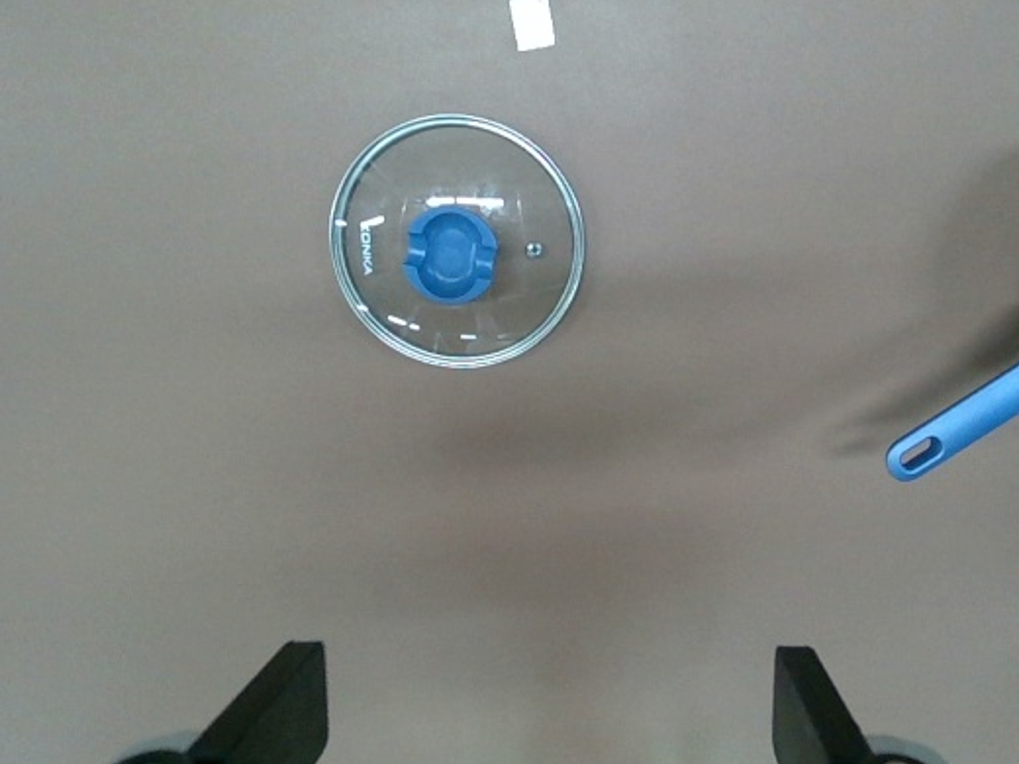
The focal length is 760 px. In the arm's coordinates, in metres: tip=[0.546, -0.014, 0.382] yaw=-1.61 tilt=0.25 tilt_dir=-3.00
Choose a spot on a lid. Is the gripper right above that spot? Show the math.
Lid: pixel (457, 238)
Where the gripper would land: (560, 283)
Error right in the image ≈ -0.063 m
Error up in the image ≈ 0.039 m
Image right, in the arm's axes = (cos(yaw), sin(yaw)) = (cos(-1.61), sin(-1.61)) = (-0.039, -0.999)
Image up, in the arm's axes = (-sin(yaw), cos(yaw)) = (0.999, -0.039)
Move = error right * image right + error up * image up = -0.063 * (-0.039, -0.999) + 0.039 * (0.999, -0.039) = (0.041, 0.061) m
Target = tip + move = (0.546, -0.014) + (0.041, 0.061) = (0.587, 0.047) m
Distance to move = sqrt(0.041^2 + 0.061^2) = 0.073 m
Lined up (within 0.02 m)? 0.073 >= 0.02, so no
